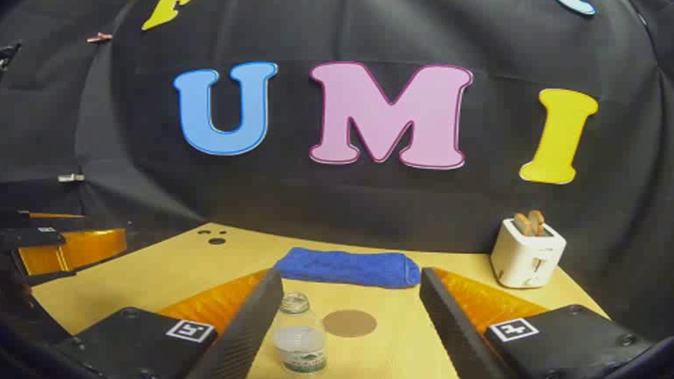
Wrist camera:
<question>Estimate the camera's range to pixel [473, 217].</question>
<answer>69.2 cm or so.</answer>
<question>Estimate the camera's range to the round coaster at [349, 323].</question>
<answer>52.6 cm or so.</answer>
<question>Estimate the camera's range to pixel [330, 65].</question>
<answer>63.6 cm or so.</answer>
